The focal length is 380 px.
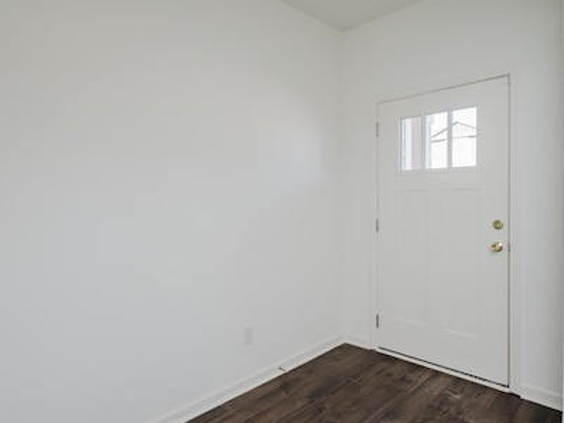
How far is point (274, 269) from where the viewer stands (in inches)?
113

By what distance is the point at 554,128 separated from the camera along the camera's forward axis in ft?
8.15

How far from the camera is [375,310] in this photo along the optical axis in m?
3.36

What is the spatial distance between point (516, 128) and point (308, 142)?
57.2 inches

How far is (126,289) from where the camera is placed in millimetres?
2007

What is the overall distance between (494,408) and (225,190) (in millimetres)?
2193

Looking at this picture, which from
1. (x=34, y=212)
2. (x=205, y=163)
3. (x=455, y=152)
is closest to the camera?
(x=34, y=212)

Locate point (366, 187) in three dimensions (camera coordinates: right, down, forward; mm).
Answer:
(734, -210, 3402)

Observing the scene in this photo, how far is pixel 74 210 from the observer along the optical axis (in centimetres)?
180

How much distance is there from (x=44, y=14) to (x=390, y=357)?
3.30 m

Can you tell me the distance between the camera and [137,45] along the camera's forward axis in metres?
2.06

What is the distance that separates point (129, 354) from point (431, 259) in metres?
2.28

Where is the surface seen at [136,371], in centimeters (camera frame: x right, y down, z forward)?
(-81, 88, 204)

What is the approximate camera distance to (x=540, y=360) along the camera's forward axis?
8.34ft

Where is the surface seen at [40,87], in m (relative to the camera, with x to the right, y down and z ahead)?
(-1.12, -0.58, 1.69)

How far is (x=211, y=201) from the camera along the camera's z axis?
8.02ft

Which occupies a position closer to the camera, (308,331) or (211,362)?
(211,362)

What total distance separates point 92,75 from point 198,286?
1.33 metres

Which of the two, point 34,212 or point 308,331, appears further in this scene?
point 308,331

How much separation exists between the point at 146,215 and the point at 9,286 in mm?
731

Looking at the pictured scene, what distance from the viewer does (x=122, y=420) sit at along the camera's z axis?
1973 millimetres

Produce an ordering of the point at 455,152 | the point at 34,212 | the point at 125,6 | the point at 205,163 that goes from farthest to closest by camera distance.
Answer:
the point at 455,152
the point at 205,163
the point at 125,6
the point at 34,212

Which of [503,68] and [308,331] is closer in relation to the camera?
[503,68]
